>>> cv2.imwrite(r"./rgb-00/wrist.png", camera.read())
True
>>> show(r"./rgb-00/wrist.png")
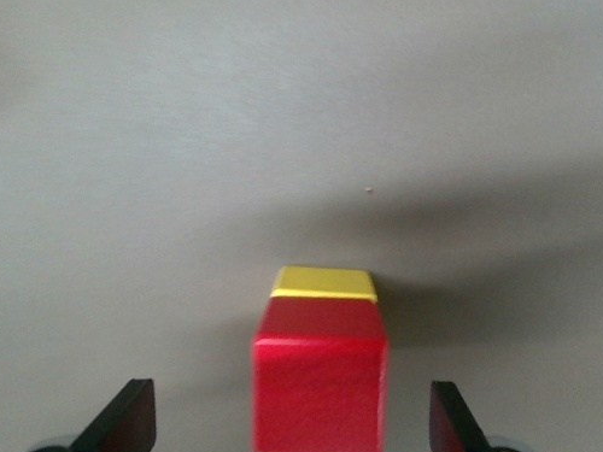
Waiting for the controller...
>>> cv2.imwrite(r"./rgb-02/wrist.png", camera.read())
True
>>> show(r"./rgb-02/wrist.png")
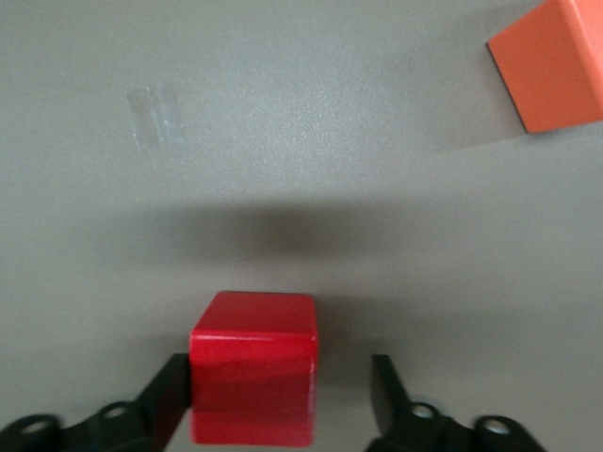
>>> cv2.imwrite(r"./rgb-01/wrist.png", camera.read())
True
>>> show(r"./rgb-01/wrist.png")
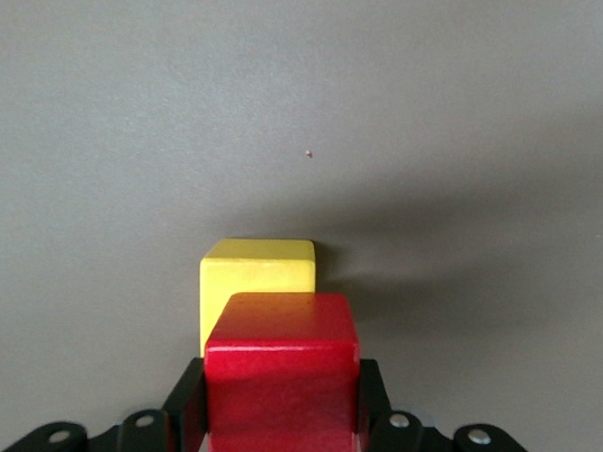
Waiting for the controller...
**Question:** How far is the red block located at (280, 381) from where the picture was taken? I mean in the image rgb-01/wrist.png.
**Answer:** 143 mm

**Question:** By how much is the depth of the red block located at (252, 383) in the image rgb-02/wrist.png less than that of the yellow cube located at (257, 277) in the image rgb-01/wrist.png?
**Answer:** 45 mm

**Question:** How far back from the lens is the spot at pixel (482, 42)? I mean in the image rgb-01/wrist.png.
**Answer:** 215 mm

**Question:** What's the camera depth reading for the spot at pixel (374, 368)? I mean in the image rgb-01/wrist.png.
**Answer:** 150 mm

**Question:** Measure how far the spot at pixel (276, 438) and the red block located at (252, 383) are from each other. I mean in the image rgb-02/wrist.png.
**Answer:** 27 mm

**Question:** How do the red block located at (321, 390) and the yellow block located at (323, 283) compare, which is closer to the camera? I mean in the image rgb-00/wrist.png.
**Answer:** the red block

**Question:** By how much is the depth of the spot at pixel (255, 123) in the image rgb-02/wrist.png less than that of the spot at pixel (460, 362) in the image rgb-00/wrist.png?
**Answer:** 99 mm

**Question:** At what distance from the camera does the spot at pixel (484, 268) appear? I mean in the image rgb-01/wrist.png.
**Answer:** 233 mm

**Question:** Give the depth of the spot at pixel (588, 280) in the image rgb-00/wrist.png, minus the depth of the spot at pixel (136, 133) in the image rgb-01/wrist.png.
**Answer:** 36 mm

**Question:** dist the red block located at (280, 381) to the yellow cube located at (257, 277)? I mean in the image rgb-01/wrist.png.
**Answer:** 56 mm

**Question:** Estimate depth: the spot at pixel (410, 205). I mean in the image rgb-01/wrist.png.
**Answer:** 228 mm

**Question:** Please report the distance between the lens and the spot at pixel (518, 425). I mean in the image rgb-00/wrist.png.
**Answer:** 274 mm

